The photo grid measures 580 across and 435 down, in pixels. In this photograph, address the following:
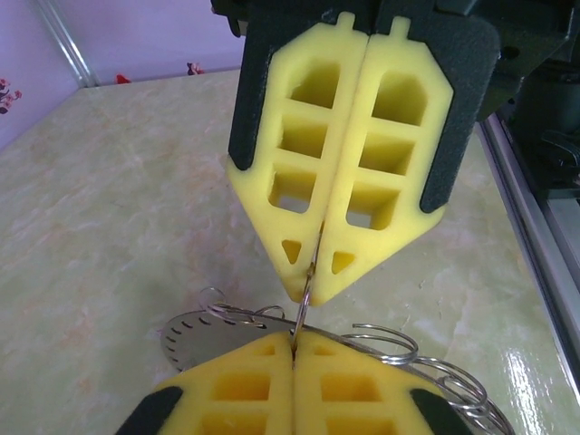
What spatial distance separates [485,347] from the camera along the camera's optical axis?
22.4 centimetres

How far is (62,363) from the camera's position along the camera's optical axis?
270 mm

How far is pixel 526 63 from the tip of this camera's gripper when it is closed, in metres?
0.102

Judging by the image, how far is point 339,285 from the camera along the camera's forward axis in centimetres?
8.5

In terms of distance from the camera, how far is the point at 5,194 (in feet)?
1.549

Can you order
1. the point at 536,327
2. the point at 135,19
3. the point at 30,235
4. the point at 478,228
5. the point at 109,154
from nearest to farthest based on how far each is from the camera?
1. the point at 536,327
2. the point at 478,228
3. the point at 30,235
4. the point at 109,154
5. the point at 135,19

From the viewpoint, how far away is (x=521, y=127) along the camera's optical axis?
1.145 ft

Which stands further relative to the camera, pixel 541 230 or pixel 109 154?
pixel 109 154

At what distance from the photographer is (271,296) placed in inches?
11.03

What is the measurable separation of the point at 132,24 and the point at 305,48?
0.754 meters

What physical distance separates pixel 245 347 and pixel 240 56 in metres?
0.702

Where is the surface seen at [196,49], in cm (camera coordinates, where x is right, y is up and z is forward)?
(-18.4, 32.8, 69.3)

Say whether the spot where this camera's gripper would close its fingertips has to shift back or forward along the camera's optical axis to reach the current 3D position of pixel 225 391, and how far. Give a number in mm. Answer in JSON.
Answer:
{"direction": "back", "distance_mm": 24}

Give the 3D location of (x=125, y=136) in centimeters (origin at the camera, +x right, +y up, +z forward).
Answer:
(-24.7, 12.1, 53.2)

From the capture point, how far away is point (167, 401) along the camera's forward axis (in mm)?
60

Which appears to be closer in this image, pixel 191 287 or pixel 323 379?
pixel 323 379

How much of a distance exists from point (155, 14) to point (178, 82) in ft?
0.444

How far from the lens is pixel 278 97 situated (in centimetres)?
7.7

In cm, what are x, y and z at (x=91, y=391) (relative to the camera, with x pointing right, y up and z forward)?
(-14.0, -12.3, 24.9)

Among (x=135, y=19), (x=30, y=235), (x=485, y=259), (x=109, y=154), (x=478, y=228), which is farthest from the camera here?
(x=135, y=19)

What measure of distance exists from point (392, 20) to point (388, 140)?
0.078 ft

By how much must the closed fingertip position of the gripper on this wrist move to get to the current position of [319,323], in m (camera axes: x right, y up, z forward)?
(0.020, -0.047, 0.161)

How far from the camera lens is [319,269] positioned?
8.4 cm

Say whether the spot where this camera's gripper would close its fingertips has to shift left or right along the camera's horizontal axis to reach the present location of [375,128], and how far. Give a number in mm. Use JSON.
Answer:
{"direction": "right", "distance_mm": 17}

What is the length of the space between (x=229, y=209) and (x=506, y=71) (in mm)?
291

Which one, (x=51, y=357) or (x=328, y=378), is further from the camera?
(x=51, y=357)

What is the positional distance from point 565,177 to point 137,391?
382mm
